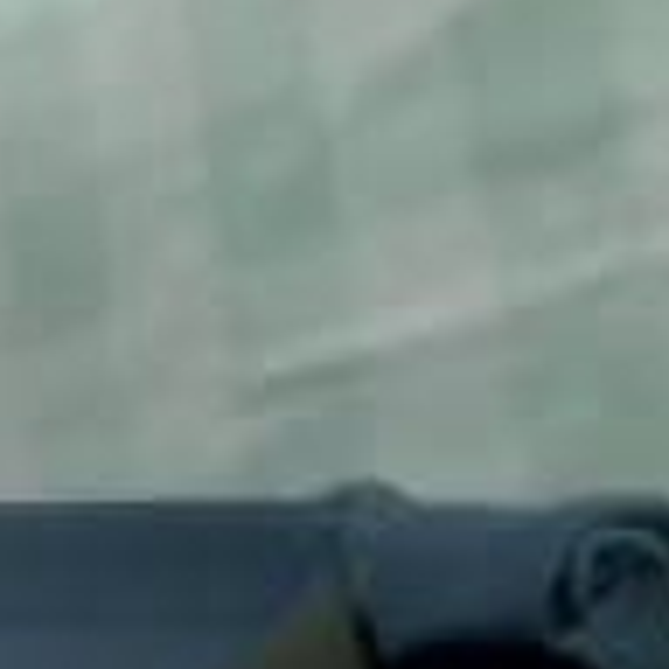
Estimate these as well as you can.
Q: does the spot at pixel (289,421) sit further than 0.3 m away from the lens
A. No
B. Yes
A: B
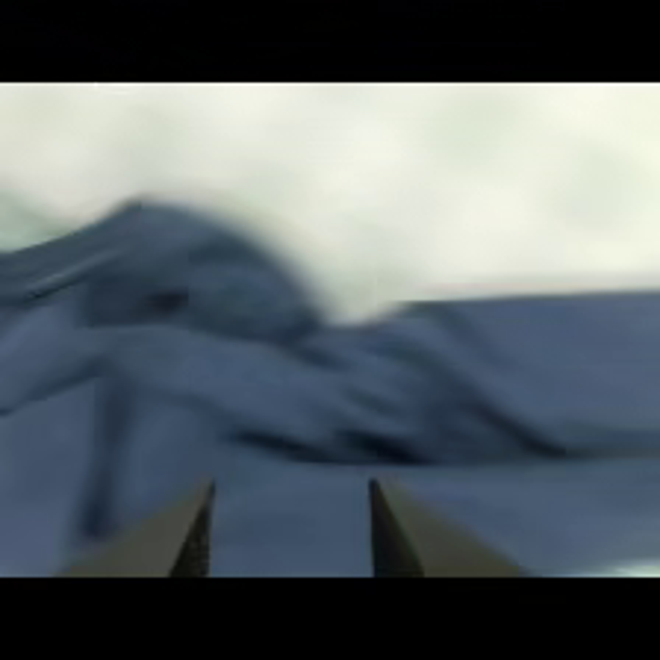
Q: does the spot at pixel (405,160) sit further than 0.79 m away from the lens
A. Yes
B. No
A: B
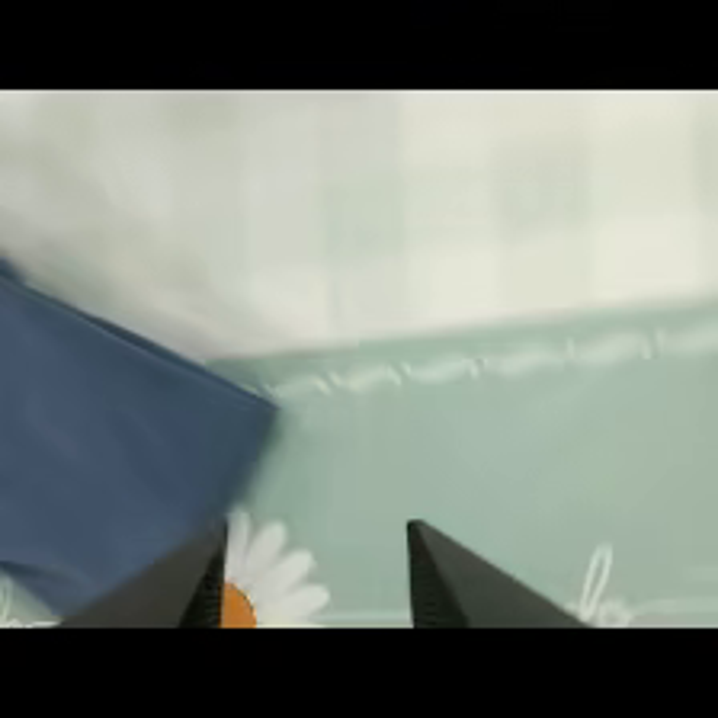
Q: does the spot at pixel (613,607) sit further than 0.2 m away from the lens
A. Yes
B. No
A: A
